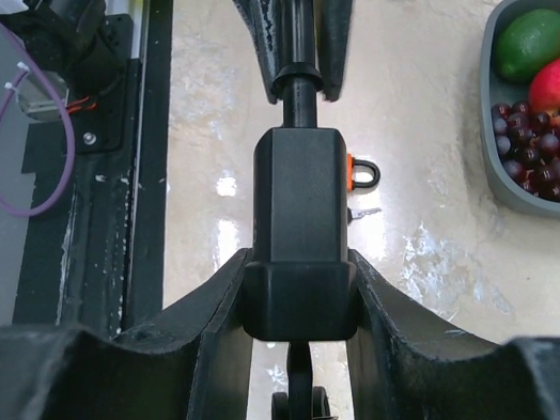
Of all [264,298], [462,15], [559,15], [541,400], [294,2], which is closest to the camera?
[541,400]

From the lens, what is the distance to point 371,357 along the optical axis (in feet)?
0.291

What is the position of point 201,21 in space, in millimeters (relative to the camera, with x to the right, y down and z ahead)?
(-102, -245, 549)

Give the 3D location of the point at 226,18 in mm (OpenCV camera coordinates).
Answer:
(-70, -248, 546)

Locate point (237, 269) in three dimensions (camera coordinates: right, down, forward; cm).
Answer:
(-1.2, 1.7, 12.0)

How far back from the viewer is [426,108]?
466mm

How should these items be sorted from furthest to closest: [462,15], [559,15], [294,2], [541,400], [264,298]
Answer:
1. [462,15]
2. [559,15]
3. [294,2]
4. [264,298]
5. [541,400]

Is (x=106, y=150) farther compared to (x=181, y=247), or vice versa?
(x=106, y=150)

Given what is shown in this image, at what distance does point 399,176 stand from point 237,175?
0.175 m

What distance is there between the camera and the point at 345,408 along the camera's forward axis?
1.225 feet

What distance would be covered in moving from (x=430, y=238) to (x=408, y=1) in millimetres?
313

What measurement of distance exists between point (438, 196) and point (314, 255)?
1.195 feet

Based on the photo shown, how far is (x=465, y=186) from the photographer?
0.429 meters

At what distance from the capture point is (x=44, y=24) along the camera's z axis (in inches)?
15.38

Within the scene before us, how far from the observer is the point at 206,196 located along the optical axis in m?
0.463

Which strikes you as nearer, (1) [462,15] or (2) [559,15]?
(2) [559,15]

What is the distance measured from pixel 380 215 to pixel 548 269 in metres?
0.169

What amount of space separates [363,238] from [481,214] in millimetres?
123

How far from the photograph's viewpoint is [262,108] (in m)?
0.493

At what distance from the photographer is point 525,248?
40.0 cm

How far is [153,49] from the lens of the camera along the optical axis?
0.544 metres

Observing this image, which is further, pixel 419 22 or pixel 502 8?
pixel 419 22

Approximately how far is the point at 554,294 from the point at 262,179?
39.1 centimetres
